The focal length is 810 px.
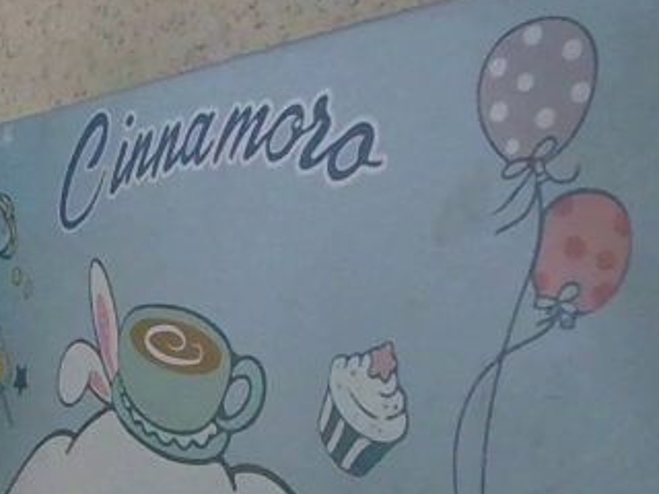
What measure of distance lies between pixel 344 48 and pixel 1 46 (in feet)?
1.07

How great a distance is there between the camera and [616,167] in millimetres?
79

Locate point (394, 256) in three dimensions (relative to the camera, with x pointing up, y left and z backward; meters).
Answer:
(-0.001, -0.008, -0.097)

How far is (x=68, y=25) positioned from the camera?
33.8 centimetres

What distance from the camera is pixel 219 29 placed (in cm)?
26.3

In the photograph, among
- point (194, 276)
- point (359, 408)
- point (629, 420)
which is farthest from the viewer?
point (194, 276)

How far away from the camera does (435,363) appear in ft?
0.30

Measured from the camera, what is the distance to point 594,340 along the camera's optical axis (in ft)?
0.26

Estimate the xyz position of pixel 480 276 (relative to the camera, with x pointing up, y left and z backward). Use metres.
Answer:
(-0.003, -0.017, -0.089)

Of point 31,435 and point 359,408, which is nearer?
point 359,408

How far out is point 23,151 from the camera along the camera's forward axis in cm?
17.2

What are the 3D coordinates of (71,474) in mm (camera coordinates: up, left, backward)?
(-38, 44, -141)

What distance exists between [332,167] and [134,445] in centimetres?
5.6

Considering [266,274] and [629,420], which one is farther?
[266,274]

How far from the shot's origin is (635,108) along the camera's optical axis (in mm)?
79

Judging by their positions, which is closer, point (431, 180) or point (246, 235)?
point (431, 180)

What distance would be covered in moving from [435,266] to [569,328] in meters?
0.02

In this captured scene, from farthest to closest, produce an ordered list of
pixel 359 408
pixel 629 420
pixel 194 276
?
pixel 194 276, pixel 359 408, pixel 629 420

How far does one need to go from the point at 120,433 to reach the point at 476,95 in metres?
0.08

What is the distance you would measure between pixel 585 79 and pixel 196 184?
6.6cm

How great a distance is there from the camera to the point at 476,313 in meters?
0.09

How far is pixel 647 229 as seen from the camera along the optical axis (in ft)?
0.25

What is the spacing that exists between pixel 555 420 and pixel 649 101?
3.3 cm
